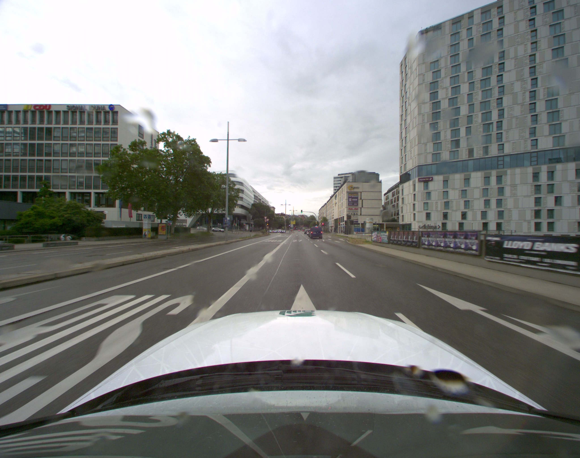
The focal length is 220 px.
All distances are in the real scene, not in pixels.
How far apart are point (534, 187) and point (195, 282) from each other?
75109 millimetres

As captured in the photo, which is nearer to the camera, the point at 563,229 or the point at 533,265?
the point at 533,265

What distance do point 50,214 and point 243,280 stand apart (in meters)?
40.8

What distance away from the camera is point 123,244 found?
85.0 ft

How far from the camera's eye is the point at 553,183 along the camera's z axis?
49.8 meters

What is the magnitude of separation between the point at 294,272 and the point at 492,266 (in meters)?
6.76

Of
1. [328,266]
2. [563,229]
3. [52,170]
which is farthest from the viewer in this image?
[563,229]

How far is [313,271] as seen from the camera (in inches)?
312

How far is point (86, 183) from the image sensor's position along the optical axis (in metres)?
45.0

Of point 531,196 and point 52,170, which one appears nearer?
point 52,170

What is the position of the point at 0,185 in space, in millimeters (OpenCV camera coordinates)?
(-61960, -8760, 45752)

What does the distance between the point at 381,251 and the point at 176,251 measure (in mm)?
13429

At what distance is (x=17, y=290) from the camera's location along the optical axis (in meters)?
6.14

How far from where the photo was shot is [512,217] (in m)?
52.8

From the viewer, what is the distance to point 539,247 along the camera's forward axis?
588 centimetres

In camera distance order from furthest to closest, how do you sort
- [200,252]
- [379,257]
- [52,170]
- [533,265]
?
[52,170] → [200,252] → [379,257] → [533,265]

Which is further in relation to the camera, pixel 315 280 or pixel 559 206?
pixel 559 206

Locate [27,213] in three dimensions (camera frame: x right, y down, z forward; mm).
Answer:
(-34647, -1830, 28212)

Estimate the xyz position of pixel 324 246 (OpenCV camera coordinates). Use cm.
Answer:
(266, 161, 1893)

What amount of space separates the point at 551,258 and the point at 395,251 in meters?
7.51

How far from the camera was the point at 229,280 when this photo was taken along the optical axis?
6.76 m

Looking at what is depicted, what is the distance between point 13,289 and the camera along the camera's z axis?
611cm

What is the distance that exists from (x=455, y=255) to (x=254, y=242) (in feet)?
62.0
